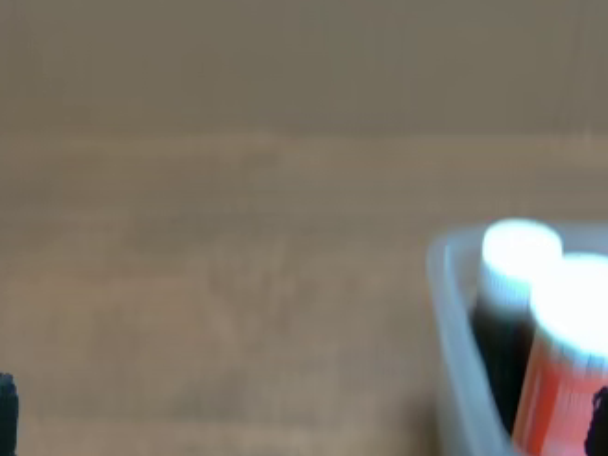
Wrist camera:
> I need to line up with the bottles @ (x=592, y=346). How far sideways?
A) left by 3.0 inches B) right by 3.0 inches
B
